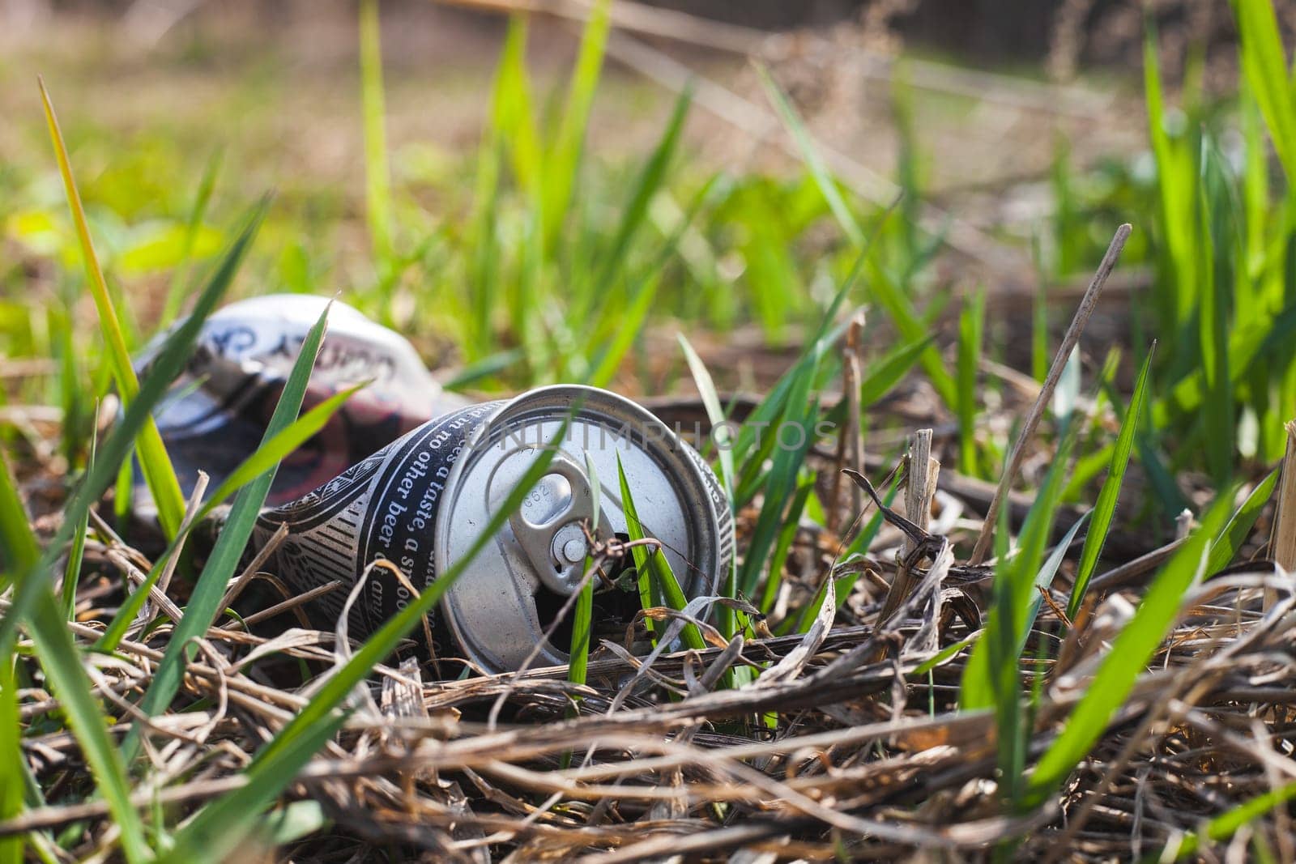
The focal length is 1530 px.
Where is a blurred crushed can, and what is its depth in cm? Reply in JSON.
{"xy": [444, 482], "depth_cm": 28.4}
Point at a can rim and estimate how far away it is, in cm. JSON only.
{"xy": [591, 410], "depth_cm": 30.2}
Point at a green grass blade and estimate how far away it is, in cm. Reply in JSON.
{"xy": [118, 342], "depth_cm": 29.8}
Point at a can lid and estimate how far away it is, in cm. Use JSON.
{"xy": [559, 514], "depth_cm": 29.4}
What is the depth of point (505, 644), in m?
0.292
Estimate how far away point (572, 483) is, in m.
0.297
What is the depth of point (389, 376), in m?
0.382
